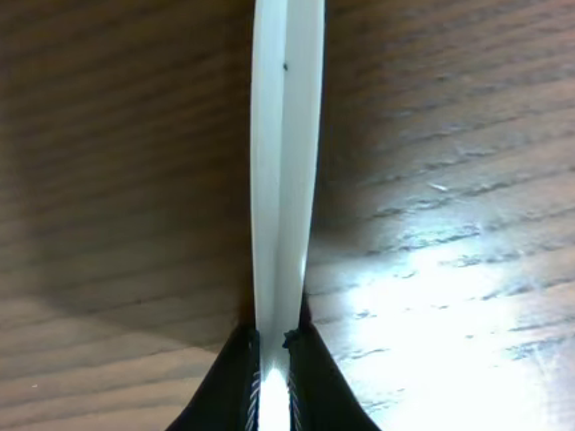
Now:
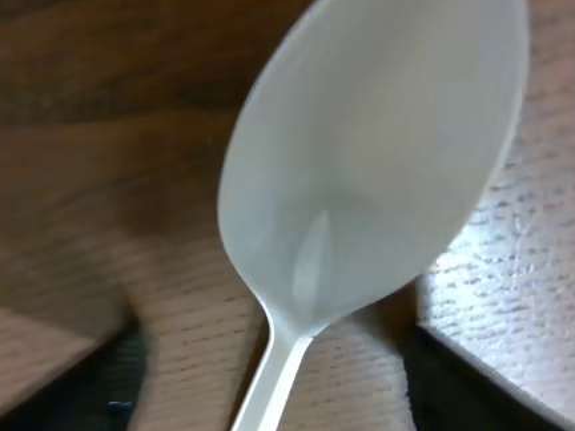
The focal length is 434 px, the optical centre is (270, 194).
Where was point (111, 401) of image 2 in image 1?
on the gripper
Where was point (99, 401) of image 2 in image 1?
on the gripper
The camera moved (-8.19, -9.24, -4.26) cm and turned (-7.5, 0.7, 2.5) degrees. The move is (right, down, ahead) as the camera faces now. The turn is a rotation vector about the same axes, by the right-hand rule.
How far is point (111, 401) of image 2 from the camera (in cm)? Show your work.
Match in image 1: it moves with the camera, so can't triangulate
Depth ≈ 7.4 cm
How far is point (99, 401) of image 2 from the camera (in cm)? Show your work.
Match in image 1: it moves with the camera, so can't triangulate
Depth ≈ 6.9 cm
